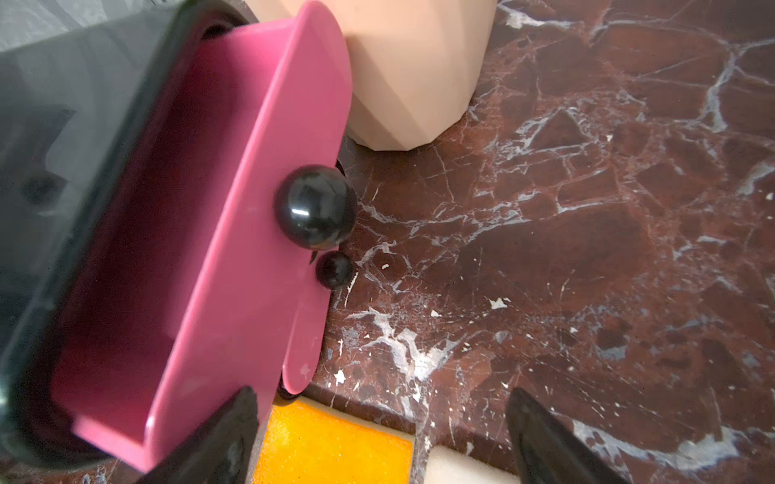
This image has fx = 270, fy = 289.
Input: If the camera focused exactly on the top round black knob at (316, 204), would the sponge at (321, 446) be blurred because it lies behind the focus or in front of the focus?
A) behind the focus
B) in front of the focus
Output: A)
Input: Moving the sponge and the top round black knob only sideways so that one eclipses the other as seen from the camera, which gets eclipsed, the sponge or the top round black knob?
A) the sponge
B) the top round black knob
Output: A)
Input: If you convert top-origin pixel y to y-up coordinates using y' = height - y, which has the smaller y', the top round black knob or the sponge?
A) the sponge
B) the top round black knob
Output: A)
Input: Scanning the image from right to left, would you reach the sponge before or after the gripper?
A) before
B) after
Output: B)
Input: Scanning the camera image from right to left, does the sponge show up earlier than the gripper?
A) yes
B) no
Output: B)
